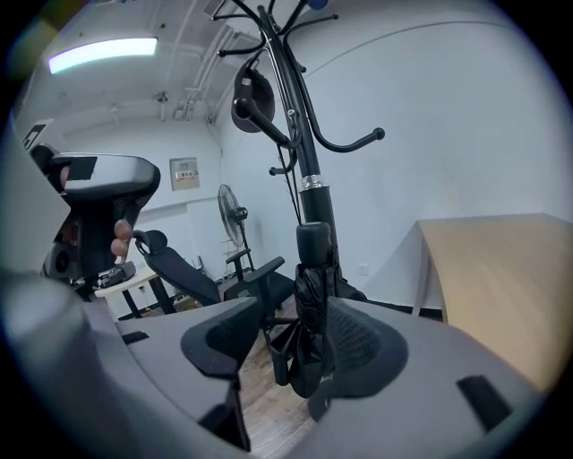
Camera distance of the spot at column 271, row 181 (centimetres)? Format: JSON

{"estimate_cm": 153.1}

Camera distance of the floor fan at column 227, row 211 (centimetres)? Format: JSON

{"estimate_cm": 169.8}

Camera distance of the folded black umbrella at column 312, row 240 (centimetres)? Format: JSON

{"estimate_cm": 15.5}

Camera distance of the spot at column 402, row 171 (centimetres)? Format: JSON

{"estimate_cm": 66.3}

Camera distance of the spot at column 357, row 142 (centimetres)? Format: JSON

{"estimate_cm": 18.0}

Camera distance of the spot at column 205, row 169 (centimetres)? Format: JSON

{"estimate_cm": 211.1}

